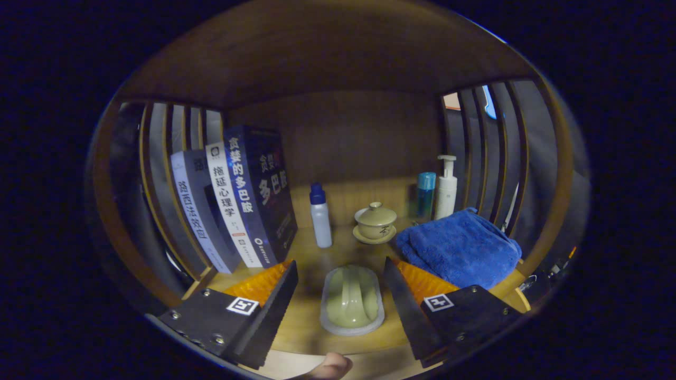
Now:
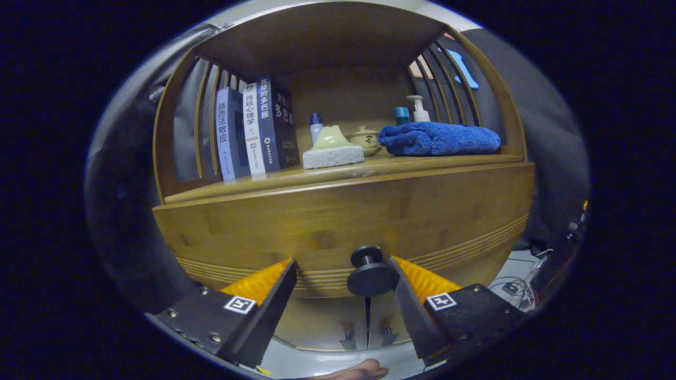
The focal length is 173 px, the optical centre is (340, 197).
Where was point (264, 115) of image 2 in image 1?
[246, 208]
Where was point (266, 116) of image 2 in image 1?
[249, 210]
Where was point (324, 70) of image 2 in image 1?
[327, 95]
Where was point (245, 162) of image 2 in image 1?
[236, 253]
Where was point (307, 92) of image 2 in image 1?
[303, 131]
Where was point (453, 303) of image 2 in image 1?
on the gripper
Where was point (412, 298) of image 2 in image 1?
on the gripper
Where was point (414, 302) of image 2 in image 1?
on the gripper
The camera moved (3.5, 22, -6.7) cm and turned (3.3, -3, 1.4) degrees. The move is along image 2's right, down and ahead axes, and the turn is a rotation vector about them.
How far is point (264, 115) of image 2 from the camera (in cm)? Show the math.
In image 1: (246, 208)
Lens distortion: too large to triangulate
Depth by eye ≈ 28.8 cm
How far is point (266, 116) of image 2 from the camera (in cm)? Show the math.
In image 1: (249, 210)
Lens distortion: too large to triangulate
Depth by eye ≈ 28.9 cm
